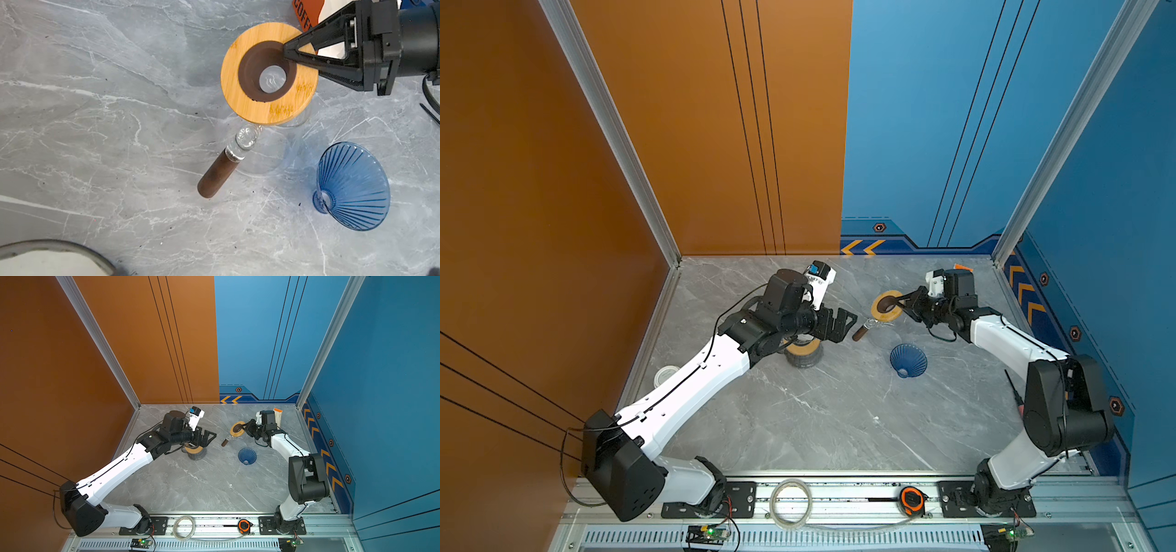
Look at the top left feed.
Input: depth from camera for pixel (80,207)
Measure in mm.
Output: 355 mm.
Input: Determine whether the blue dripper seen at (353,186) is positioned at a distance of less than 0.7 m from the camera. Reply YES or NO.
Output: YES.
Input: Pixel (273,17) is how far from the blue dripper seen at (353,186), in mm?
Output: 315 mm.
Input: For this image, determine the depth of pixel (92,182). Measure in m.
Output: 0.367 m.
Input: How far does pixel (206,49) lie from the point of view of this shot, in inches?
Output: 18.2 in.
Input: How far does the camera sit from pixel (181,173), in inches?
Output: 15.1 in.
